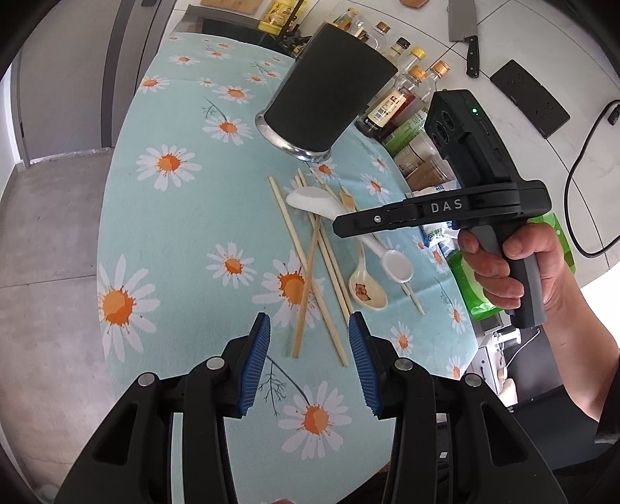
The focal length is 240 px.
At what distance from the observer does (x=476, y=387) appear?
58mm

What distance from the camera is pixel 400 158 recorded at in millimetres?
427

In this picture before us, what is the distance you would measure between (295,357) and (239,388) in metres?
0.098

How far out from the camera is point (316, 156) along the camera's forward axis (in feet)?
0.958

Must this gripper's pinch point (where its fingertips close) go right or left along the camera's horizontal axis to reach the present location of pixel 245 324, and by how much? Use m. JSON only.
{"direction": "left", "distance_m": 0.045}

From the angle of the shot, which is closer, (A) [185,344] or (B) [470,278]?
(A) [185,344]

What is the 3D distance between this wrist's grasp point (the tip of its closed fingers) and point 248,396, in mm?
64

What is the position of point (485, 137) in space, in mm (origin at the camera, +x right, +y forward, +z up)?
(123, 119, 87)

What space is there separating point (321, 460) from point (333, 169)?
0.324 metres

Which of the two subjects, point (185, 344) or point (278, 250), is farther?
point (278, 250)

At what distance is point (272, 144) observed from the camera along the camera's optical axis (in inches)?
10.44

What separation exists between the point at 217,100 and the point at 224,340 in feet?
0.978

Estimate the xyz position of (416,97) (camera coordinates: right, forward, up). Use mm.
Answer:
(219, 381, 339)

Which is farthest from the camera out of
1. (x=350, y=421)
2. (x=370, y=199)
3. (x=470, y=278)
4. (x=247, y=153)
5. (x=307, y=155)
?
(x=470, y=278)

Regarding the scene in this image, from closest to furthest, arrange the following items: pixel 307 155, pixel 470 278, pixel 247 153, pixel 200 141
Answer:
pixel 200 141, pixel 247 153, pixel 307 155, pixel 470 278

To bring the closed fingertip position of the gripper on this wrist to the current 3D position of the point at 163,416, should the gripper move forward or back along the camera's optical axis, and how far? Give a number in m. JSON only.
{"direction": "back", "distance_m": 0.074}

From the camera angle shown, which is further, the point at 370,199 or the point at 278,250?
the point at 370,199

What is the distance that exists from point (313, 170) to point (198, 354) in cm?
23.7

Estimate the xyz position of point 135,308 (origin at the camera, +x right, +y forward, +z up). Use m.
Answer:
(-0.110, 0.118, -0.031)

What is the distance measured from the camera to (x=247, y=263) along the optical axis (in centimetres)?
17.8

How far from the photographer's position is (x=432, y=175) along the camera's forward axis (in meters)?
0.382

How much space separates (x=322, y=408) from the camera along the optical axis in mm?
154

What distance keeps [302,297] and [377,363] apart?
11.1 cm

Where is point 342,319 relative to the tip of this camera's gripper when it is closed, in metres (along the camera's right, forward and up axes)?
(0.027, 0.072, -0.017)

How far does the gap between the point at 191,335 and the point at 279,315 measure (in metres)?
0.067

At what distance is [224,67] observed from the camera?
0.311 meters

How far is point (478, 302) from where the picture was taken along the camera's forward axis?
0.346 meters
